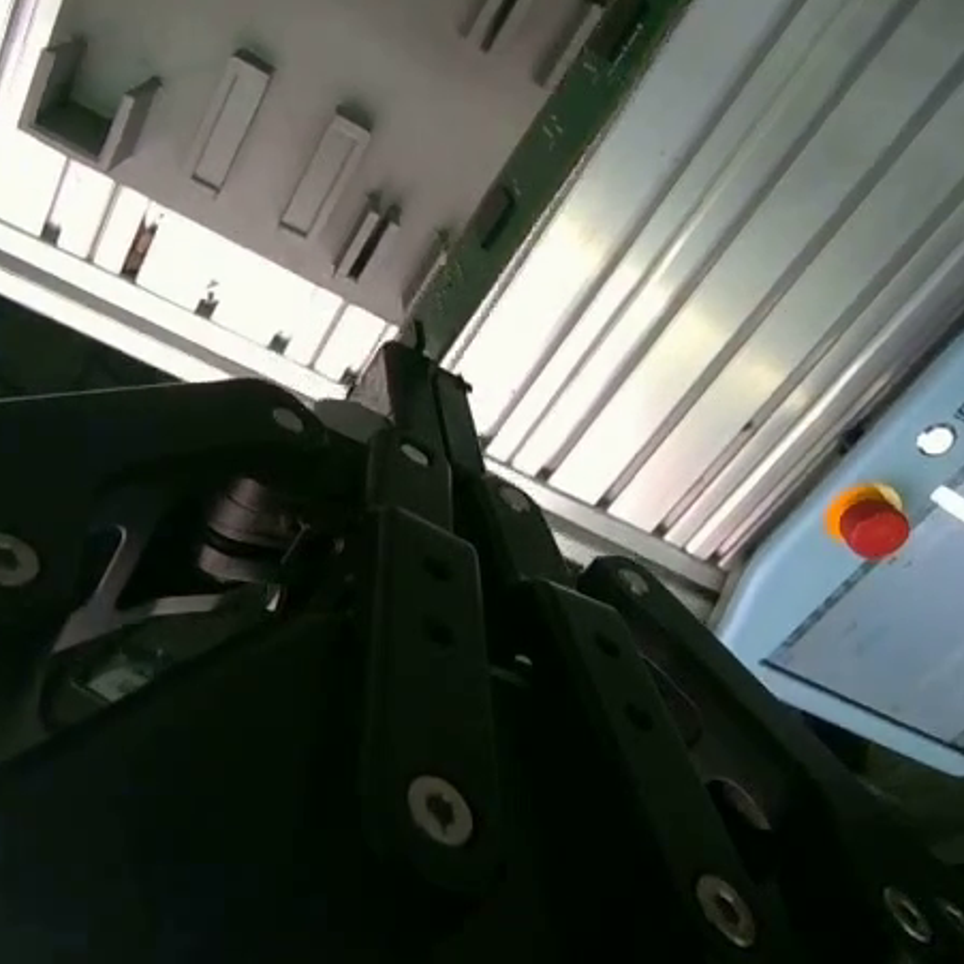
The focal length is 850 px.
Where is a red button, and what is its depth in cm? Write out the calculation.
Location: (877, 529)
Edges: (851, 505), (897, 550)
Span in pixels = √((897 - 851)² + (550 - 505)²) = 64 px
Real span ≈ 3.0 cm
Depth = focal length · real span / span in pixels = 850 · 3.0 / 64 = 39.8 cm
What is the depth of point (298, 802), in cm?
6.8
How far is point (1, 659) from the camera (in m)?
0.07
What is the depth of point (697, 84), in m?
0.36
